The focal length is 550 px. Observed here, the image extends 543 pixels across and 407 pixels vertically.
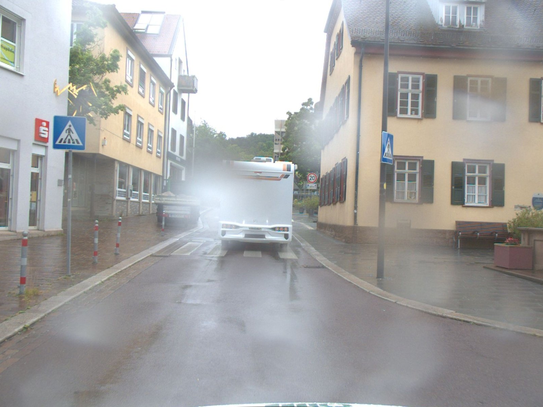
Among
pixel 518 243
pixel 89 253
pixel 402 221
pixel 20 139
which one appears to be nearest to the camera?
pixel 89 253

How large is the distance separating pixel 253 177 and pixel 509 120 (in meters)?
10.6

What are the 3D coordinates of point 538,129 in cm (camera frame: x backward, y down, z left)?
(-2045, -266, -1004)

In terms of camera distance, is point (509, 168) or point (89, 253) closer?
point (89, 253)

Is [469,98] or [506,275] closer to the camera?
[506,275]

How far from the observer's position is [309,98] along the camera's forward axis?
3803 cm

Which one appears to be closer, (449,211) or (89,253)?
(89,253)

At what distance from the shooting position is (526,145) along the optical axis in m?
20.4

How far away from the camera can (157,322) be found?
6885 mm

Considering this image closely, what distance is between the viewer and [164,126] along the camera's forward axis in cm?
4387

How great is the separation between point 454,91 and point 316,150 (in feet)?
53.1

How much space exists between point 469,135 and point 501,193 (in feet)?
7.84

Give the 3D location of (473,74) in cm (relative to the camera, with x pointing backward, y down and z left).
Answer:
(-2051, -462, -762)

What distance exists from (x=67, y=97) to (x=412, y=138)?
12.4 metres

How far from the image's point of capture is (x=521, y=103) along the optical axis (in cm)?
2047

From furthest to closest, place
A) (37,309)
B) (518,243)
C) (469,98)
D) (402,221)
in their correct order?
(469,98) > (402,221) > (518,243) > (37,309)

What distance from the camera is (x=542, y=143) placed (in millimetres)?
20447

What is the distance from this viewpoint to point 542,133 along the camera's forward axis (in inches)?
806

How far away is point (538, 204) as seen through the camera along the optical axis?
20328 millimetres

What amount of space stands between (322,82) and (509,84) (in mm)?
12335

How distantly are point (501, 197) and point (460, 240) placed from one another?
2.33 meters

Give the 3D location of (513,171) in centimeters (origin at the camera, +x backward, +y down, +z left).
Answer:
(-2041, -113, -909)

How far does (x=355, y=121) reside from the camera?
20425 millimetres
